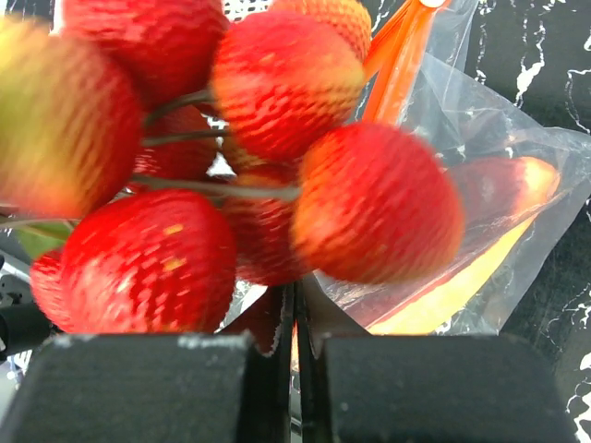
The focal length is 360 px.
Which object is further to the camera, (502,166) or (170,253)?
(502,166)

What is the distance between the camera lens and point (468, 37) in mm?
329

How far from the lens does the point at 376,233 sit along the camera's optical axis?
0.236ft

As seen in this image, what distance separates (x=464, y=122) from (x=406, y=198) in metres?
0.278

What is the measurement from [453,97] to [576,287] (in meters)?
0.191

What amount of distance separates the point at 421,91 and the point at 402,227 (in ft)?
0.927

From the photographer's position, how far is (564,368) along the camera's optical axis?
299 millimetres

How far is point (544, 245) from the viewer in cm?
30.4

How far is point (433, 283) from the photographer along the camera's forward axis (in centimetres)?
28.5

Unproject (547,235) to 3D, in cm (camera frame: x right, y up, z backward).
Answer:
(21.0, -0.9, -30.3)

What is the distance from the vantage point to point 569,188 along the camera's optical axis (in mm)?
291

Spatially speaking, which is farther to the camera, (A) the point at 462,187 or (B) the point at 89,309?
(A) the point at 462,187

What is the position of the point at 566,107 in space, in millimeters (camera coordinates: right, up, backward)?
(226, 100, -303)

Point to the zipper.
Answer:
(399, 69)

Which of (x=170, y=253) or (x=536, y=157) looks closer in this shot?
(x=170, y=253)

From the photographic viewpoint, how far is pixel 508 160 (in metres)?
0.293

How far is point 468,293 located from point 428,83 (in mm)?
184

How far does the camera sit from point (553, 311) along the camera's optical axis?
30.2 cm
